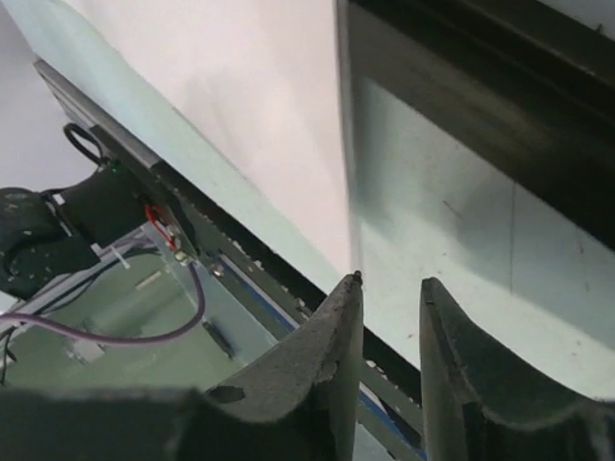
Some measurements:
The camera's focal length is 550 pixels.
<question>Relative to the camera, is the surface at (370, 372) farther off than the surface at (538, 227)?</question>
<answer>yes</answer>
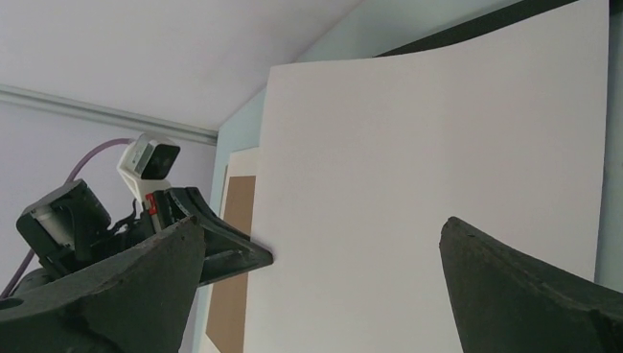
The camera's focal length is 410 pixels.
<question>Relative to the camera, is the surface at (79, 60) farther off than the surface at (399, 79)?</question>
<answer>yes</answer>
